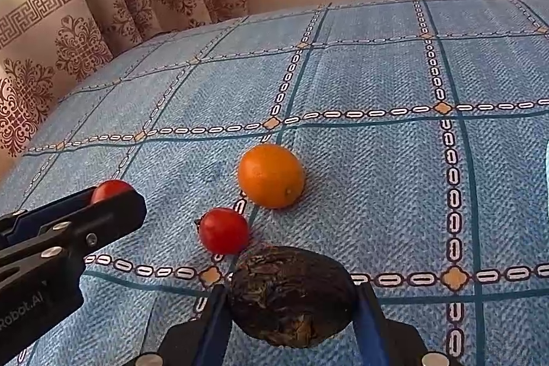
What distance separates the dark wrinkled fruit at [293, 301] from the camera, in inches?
4.0 in

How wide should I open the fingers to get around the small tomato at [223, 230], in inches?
1.1 in

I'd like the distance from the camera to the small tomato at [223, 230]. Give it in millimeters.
193 mm

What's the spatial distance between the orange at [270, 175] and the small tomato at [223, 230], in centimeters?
4.0 cm

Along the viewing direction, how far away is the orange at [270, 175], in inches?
7.9 in

